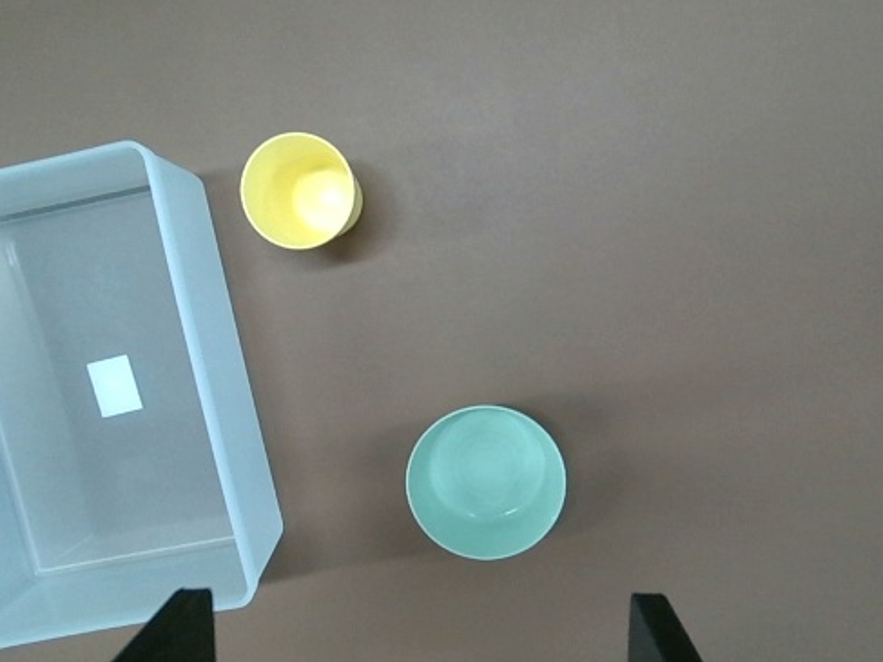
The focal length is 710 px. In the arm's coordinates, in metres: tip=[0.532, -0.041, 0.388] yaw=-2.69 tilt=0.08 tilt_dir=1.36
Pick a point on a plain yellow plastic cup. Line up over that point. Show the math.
Plain yellow plastic cup: at (301, 193)
Where the gripper would land: (480, 342)
Error right in the image ≈ -0.137 m
Error up in the image ≈ 0.120 m
Image right, in the arm's axes = (cos(yaw), sin(yaw)) = (cos(-2.69), sin(-2.69)) = (-0.900, -0.436)
Image up, in the arm's axes = (-sin(yaw), cos(yaw)) = (0.436, -0.900)
Move = error right × image right + error up × image up = -0.137 × (-0.900, -0.436) + 0.120 × (0.436, -0.900) = (0.176, -0.048) m
Target = tip + move = (0.532, -0.041) + (0.176, -0.048) = (0.708, -0.089) m
Length of the move = √(0.176² + (-0.048)²) = 0.182 m
Already lined up (within 0.02 m)? 0.182 ≥ 0.02, so no
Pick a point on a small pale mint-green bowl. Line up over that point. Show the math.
Small pale mint-green bowl: at (486, 467)
Where the gripper would land: (480, 342)
Error right in the image ≈ 0.003 m
Error up in the image ≈ -0.102 m
Image right, in the arm's axes = (cos(yaw), sin(yaw)) = (cos(-2.69), sin(-2.69)) = (-0.900, -0.436)
Image up, in the arm's axes = (-sin(yaw), cos(yaw)) = (0.436, -0.900)
Move = error right × image right + error up × image up = 0.003 × (-0.900, -0.436) + (-0.102) × (0.436, -0.900) = (-0.047, 0.090) m
Target = tip + move = (0.532, -0.041) + (-0.047, 0.090) = (0.485, 0.049) m
Length of the move = √((-0.047)² + 0.090²) = 0.102 m
Already lined up (within 0.02 m)? 0.102 ≥ 0.02, so no
